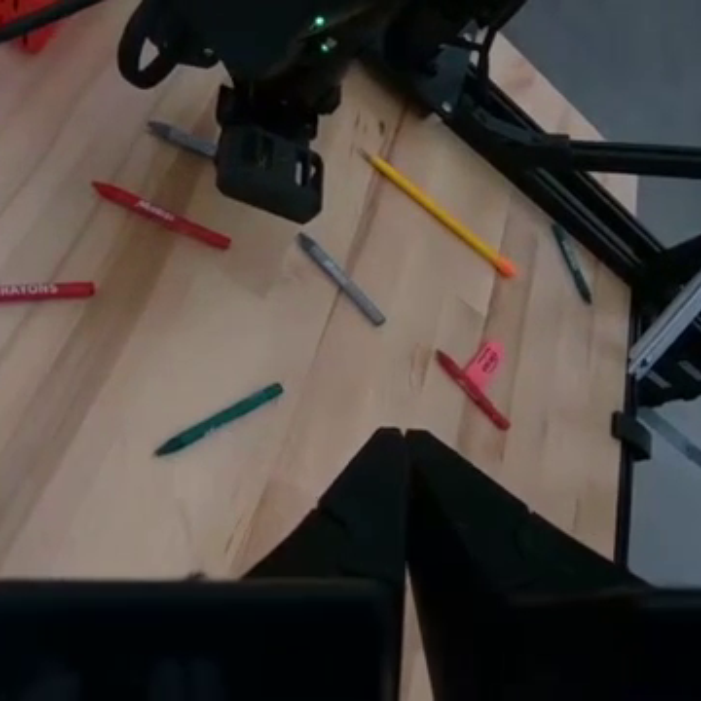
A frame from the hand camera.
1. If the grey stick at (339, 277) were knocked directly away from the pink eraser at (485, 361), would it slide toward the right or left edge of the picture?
left
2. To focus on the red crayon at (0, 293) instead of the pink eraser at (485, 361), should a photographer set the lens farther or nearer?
nearer
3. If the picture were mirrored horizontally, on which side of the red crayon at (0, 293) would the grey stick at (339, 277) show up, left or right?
left
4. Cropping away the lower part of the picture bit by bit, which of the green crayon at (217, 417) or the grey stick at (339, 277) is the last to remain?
the grey stick
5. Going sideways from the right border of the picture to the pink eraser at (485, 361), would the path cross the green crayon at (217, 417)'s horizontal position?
no
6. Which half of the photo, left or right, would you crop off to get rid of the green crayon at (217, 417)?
left
